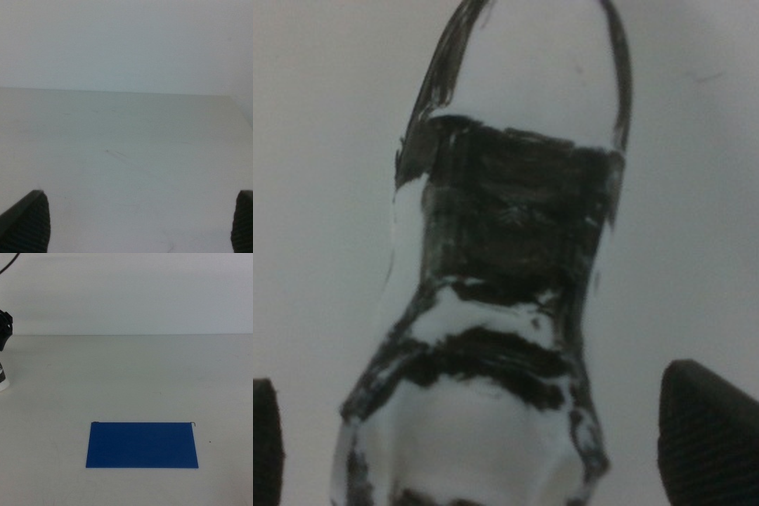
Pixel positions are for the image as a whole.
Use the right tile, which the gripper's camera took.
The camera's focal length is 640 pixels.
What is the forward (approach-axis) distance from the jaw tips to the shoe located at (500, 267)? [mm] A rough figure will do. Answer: 17
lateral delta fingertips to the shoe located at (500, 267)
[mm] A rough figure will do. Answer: right: 5
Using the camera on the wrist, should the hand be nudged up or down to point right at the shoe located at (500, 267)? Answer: up
